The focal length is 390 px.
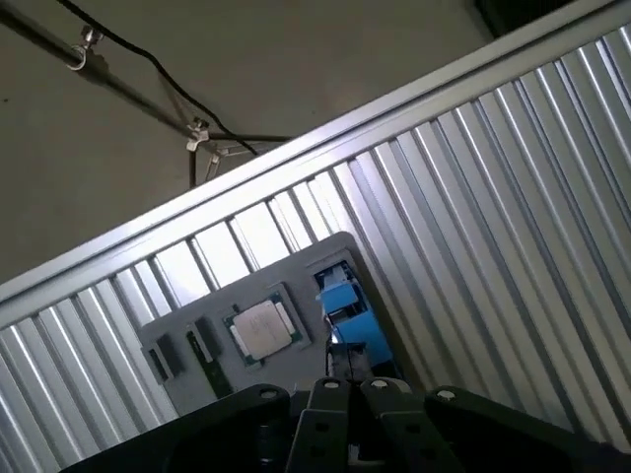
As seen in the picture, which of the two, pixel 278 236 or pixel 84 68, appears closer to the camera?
pixel 278 236

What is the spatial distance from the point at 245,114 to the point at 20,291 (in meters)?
0.874

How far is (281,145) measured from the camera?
338 mm

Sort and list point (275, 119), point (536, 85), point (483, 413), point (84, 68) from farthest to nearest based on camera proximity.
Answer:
point (275, 119)
point (84, 68)
point (536, 85)
point (483, 413)

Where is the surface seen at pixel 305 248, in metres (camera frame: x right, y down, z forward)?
(-0.011, 0.009, 0.336)

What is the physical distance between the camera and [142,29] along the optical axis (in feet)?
3.677

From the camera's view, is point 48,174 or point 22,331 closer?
point 22,331

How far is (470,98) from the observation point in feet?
1.108

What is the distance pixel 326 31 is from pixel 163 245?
3.276 feet

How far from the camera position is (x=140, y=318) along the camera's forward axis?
0.345 m

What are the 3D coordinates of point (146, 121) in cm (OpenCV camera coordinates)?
(-50.0, -34.2, 112.2)

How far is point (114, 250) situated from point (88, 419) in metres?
0.157

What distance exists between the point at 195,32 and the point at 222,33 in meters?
0.078

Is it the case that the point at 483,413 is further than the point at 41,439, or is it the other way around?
the point at 41,439

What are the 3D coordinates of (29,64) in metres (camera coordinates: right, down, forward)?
(-0.848, -0.512, 1.125)

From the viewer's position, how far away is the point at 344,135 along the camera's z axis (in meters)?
0.341

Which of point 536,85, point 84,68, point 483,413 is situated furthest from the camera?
point 84,68

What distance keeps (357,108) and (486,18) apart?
3.354 feet

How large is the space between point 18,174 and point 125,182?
0.332 meters

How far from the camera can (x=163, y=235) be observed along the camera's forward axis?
34.3cm

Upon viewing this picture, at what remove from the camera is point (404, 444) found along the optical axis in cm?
7.8

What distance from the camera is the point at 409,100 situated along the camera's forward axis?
1.110ft

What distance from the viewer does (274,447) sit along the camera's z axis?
97 millimetres
